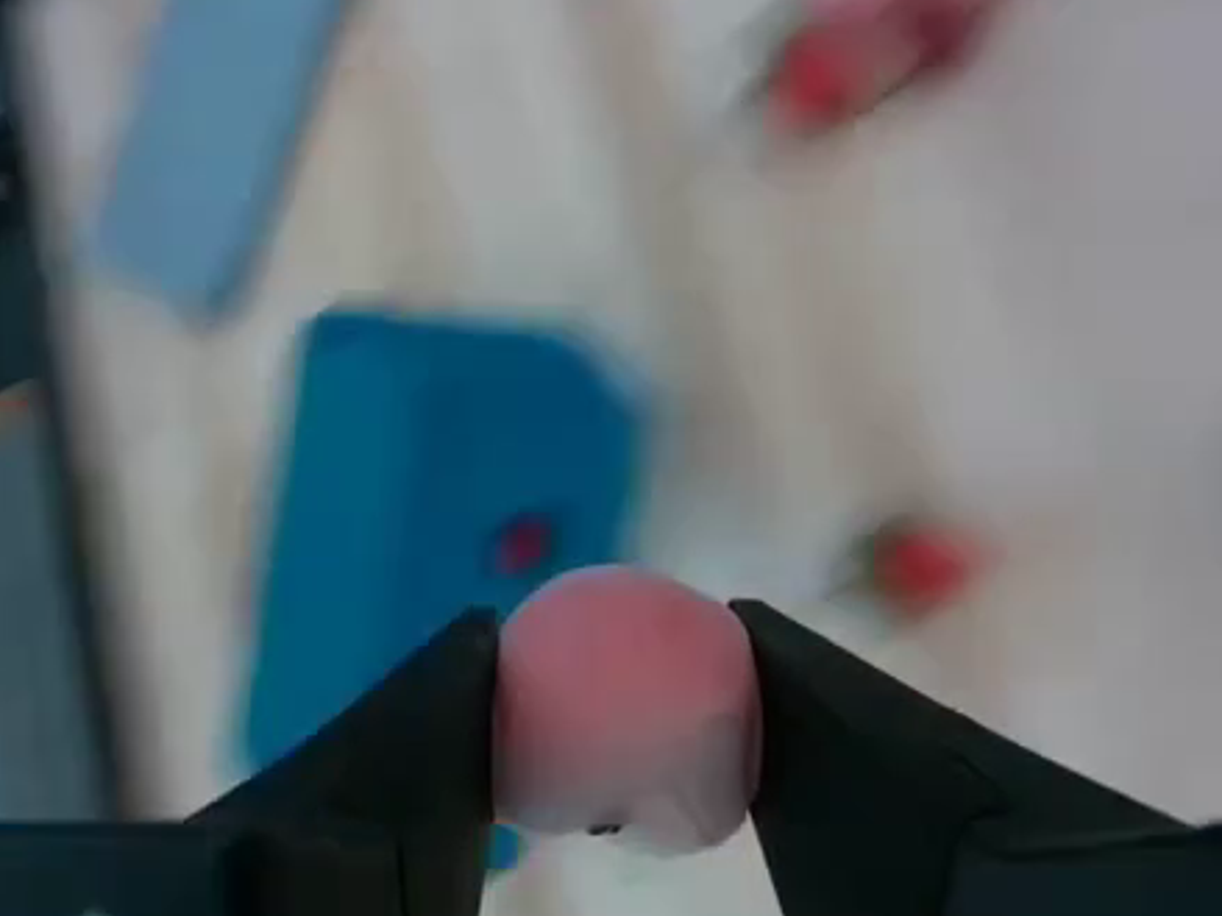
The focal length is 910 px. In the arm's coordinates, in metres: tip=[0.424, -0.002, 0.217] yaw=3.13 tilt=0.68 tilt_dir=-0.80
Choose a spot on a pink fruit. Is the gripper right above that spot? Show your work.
Pink fruit: at (622, 708)
Spot straight below the gripper: (610, 644)
Gap right in the picture ≈ 0.009 m
Gap up in the picture ≈ -0.005 m
Picture right, in the arm's axes = (cos(yaw), sin(yaw)) = (cos(3.13), sin(3.13)) = (-1.000, 0.012)
Picture up, in the arm's axes = (-sin(yaw), cos(yaw)) = (-0.012, -1.000)
Move = gap right · picture right + gap up · picture up = 0.009 · (-1.000, 0.012) + (-0.005) · (-0.012, -1.000) = (-0.009, 0.005) m
Target = tip + move = (0.424, -0.002) + (-0.009, 0.005) = (0.415, 0.003) m
Length of the move = √((-0.009)² + 0.005²) = 0.010 m
Lined up (within 0.02 m)? 0.010 < 0.02, so yes
